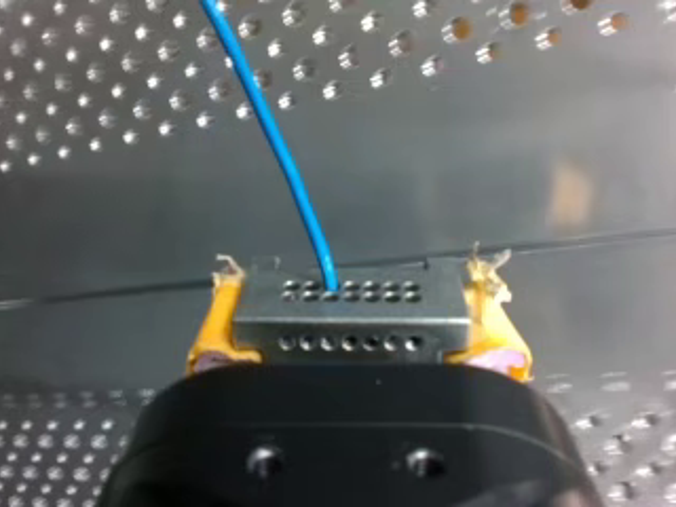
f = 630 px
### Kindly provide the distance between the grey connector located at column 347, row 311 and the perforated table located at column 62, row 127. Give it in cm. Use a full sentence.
A string stretched from the grey connector located at column 347, row 311 to the perforated table located at column 62, row 127 would measure 23.6 cm.

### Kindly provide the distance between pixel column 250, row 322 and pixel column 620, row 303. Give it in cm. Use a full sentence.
A string stretched from pixel column 250, row 322 to pixel column 620, row 303 would measure 16.1 cm.

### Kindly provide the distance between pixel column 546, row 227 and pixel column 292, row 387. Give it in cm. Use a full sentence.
A string stretched from pixel column 546, row 227 to pixel column 292, row 387 would measure 16.8 cm.

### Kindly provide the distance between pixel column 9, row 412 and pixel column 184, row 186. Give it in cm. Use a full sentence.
A string stretched from pixel column 9, row 412 to pixel column 184, row 186 would measure 18.9 cm.

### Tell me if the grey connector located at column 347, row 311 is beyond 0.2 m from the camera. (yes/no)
no

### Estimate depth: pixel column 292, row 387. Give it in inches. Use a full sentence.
From where the picture was taken, pixel column 292, row 387 is about 3.3 in away.

